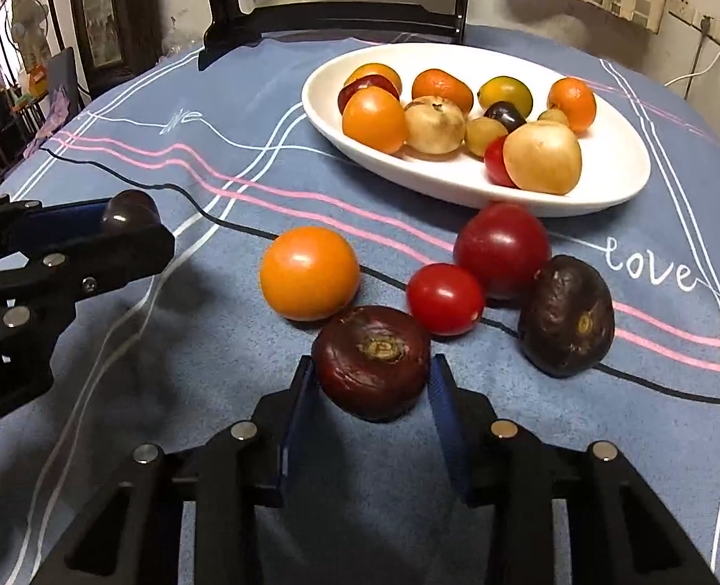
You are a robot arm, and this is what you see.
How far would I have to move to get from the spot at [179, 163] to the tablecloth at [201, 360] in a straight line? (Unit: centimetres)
14.1
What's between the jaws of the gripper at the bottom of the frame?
a dark reddish-brown round item
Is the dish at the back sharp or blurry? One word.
Sharp
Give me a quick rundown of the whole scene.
A black gripper is closed around a dark reddish-brown round item on a table with a blue patterned cloth, with a few other fruit-like items close by. Behind them is a white oval dish of mixed fruit and vegetables, and part of a second black gripper comes in from the left. A dark chair back and a cluttered room are in the background.
